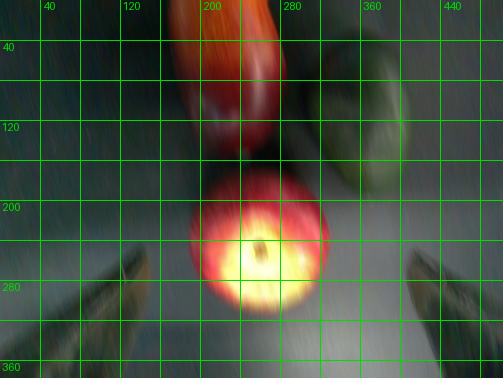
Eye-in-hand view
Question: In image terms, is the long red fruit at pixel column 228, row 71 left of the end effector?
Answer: yep

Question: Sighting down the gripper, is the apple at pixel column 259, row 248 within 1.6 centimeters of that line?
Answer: nope

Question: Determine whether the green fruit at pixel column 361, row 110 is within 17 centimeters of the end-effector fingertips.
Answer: yep

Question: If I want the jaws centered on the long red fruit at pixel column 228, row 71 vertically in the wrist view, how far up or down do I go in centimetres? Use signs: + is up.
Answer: 4.4

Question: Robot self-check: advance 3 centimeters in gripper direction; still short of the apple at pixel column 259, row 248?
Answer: yep

